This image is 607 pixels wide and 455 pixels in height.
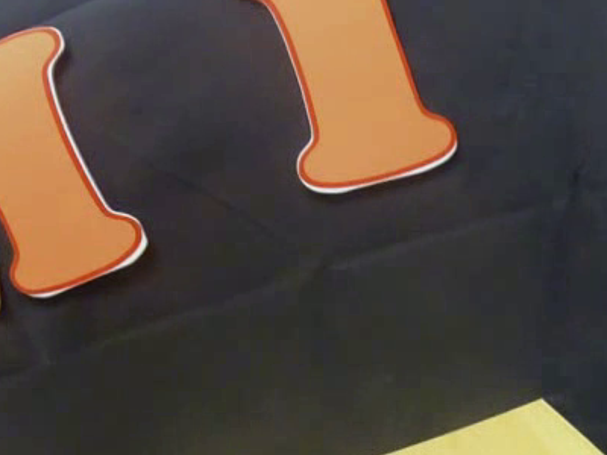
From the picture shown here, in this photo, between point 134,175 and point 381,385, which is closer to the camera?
point 134,175

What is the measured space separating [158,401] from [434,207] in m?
0.363

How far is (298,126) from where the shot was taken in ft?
1.383

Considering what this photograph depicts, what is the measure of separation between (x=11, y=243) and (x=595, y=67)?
61.6 cm

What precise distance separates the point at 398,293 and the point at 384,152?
6.19 inches

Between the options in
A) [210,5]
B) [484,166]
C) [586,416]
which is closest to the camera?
[210,5]

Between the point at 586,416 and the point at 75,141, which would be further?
the point at 586,416

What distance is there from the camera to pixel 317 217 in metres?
0.443

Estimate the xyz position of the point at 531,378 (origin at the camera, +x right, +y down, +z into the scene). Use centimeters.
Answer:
(28.5, 19.4, 52.5)

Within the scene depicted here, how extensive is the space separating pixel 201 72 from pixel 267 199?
5.69 inches

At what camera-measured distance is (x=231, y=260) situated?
44.4 centimetres

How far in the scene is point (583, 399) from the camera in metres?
0.537

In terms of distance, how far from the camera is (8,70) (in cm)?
37.8

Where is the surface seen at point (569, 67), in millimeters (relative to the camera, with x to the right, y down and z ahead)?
(263, -209, 428)

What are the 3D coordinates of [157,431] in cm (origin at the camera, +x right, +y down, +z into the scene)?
(-16.8, 25.1, 48.0)

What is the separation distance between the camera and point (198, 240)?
0.436m

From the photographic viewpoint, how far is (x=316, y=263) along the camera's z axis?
1.486 ft

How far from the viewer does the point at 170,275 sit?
17.34 inches

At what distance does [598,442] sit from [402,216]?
463 mm

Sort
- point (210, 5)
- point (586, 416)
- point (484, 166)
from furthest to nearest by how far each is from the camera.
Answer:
point (586, 416)
point (484, 166)
point (210, 5)

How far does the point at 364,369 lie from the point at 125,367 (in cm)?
25.4

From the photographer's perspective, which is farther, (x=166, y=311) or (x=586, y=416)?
(x=586, y=416)

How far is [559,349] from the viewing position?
0.518m
